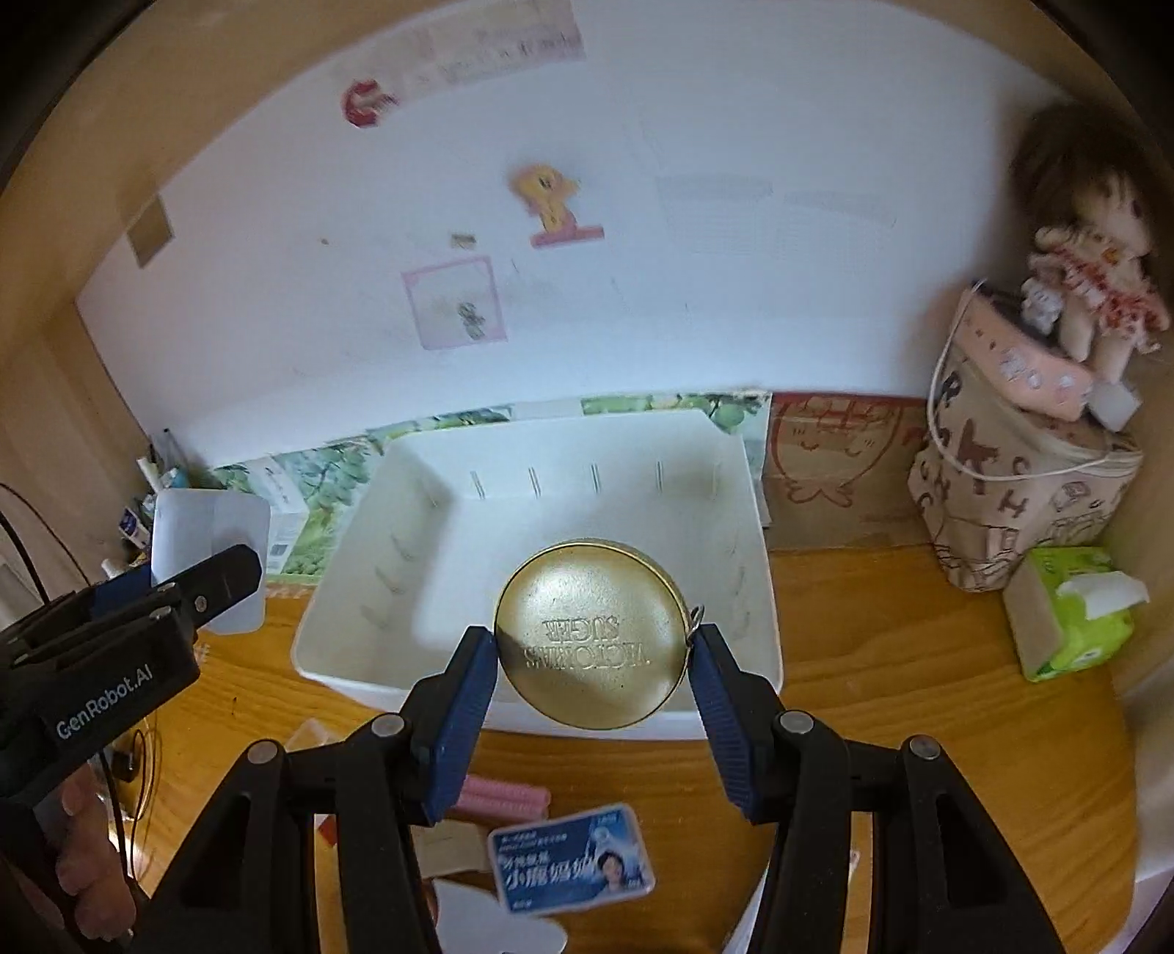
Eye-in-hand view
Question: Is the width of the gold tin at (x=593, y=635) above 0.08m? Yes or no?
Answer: no

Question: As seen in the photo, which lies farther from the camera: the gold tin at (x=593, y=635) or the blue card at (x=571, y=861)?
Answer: the blue card

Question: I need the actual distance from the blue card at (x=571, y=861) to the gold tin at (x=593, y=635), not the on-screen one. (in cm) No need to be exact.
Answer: 19cm

